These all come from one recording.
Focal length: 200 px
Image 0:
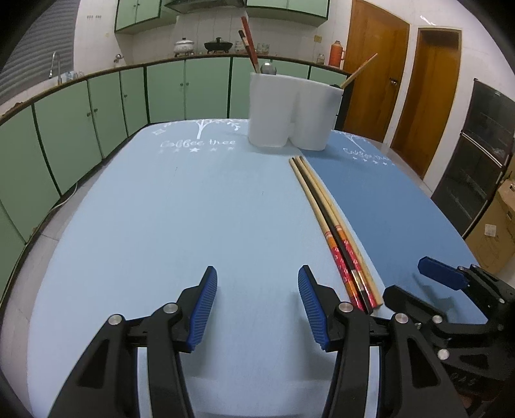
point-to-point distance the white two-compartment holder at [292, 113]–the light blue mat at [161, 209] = 24 cm
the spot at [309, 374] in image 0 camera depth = 9 cm
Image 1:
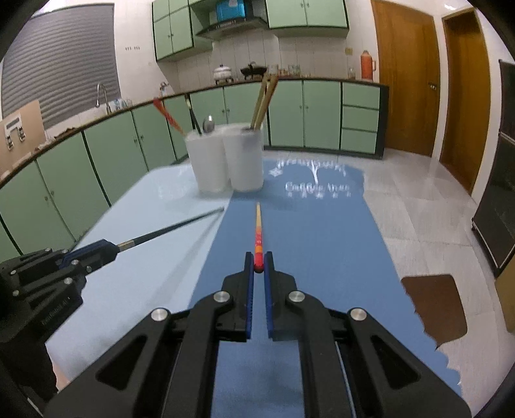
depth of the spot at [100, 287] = 22 cm
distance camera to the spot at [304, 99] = 165 cm
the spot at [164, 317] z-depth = 6 cm
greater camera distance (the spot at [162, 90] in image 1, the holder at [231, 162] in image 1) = The spot at [162, 90] in image 1
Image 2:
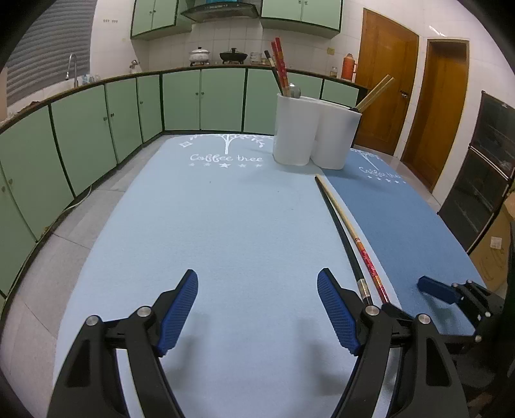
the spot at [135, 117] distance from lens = 137 cm
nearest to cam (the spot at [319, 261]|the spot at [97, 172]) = The spot at [319, 261]
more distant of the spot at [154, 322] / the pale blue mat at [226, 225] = The pale blue mat at [226, 225]
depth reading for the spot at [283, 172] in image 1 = 45 cm
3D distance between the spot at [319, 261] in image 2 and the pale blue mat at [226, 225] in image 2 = 11 cm
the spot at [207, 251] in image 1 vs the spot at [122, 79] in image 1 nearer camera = The spot at [207, 251] in image 1
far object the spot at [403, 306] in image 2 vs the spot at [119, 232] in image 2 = The spot at [119, 232] in image 2
